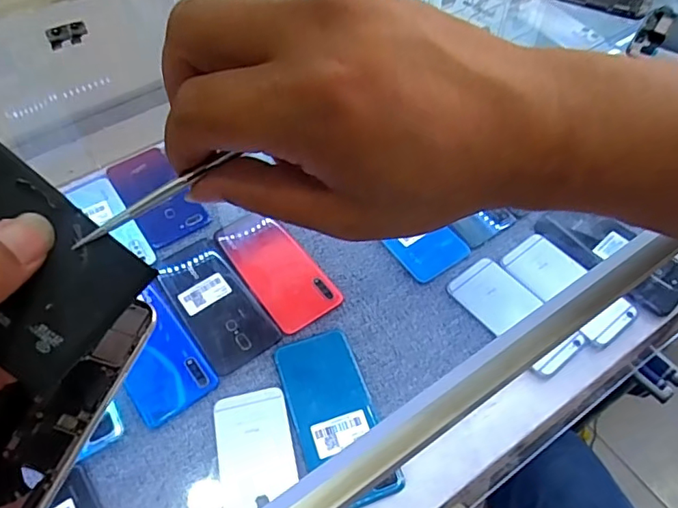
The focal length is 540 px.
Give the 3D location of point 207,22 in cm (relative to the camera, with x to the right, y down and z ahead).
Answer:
(-4.2, -7.4, 17.2)

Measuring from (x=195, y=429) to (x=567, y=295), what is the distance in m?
0.362

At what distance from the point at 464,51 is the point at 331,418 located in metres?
0.381

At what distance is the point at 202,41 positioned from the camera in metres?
0.174

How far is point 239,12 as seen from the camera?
0.169 metres

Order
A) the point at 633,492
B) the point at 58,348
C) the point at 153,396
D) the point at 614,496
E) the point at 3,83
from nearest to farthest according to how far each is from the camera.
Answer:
the point at 58,348 < the point at 153,396 < the point at 614,496 < the point at 3,83 < the point at 633,492

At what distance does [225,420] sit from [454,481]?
21.0cm

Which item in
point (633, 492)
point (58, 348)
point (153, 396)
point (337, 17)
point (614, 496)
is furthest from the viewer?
point (633, 492)

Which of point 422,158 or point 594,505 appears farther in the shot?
point 594,505

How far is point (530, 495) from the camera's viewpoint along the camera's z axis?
566 millimetres

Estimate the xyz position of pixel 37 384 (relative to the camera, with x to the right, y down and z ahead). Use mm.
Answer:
(-107, 46, 191)

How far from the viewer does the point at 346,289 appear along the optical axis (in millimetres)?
575

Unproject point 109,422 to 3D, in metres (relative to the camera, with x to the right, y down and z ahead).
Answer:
(-0.210, 0.154, 0.491)

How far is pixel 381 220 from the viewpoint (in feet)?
0.613

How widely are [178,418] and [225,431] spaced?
0.161 feet

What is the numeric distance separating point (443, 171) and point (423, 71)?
0.032 m

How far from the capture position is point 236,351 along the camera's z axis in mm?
530

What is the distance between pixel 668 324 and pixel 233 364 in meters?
0.456

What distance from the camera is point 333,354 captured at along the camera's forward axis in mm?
534

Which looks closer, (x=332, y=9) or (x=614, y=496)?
(x=332, y=9)

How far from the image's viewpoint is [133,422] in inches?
19.48

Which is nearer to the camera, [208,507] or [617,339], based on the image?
[208,507]

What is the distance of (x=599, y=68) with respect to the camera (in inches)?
7.53
